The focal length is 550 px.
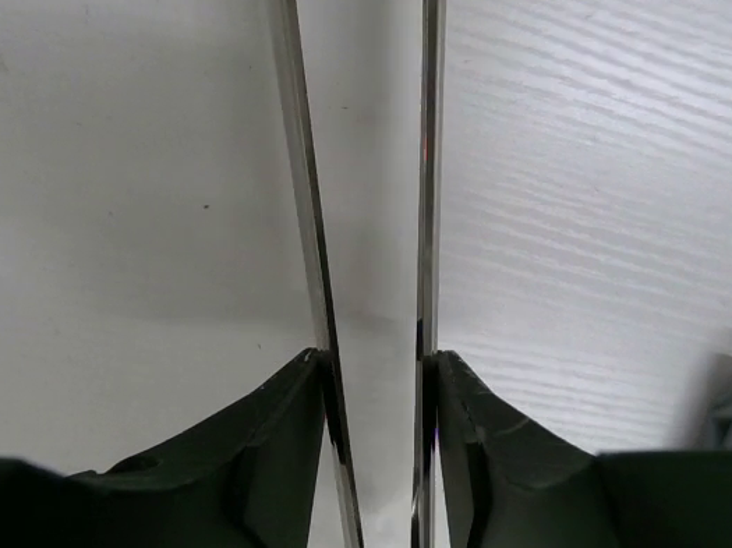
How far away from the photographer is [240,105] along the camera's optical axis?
14.9cm

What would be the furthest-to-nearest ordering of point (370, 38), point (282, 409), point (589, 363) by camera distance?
point (589, 363)
point (370, 38)
point (282, 409)

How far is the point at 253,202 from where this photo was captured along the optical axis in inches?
6.14

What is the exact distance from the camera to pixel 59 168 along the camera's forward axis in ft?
0.51

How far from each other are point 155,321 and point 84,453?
0.06 meters

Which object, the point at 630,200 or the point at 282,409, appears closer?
the point at 282,409

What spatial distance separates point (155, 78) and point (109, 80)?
1.2 cm

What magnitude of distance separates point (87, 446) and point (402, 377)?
0.11 meters

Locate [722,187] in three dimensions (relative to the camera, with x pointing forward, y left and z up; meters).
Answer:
(0.149, -0.101, 0.025)

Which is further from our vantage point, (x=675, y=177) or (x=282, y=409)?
(x=675, y=177)

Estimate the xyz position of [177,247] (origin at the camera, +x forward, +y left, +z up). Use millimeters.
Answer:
(161, 54, 7)

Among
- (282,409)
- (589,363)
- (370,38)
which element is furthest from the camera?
(589,363)

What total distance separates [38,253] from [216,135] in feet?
0.21

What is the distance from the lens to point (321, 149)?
5.94 inches

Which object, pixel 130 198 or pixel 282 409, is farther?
pixel 130 198

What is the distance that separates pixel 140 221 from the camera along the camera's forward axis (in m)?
0.16

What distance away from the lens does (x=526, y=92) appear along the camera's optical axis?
0.14 m

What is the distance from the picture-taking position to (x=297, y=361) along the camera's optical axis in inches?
5.27

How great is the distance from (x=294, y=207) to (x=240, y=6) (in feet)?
0.17

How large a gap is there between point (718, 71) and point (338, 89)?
0.330 ft

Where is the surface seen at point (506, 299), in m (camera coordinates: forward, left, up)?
(0.161, -0.042, -0.008)

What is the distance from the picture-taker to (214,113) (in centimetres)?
14.9

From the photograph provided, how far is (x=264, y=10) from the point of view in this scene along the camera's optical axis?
142 mm
